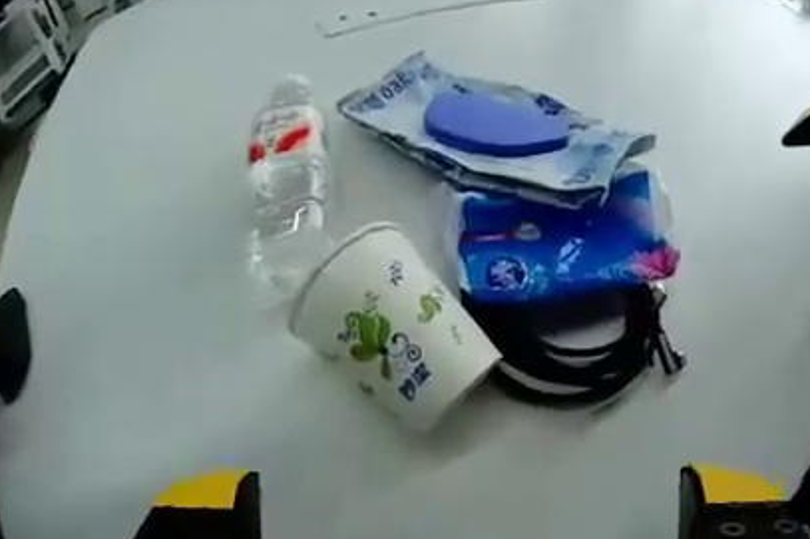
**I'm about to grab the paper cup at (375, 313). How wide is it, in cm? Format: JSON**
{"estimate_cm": 8.1}

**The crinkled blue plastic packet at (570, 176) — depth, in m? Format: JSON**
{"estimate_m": 0.222}

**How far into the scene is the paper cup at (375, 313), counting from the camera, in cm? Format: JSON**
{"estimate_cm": 17.1}

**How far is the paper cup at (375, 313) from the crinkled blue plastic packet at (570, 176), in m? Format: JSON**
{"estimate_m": 0.129}

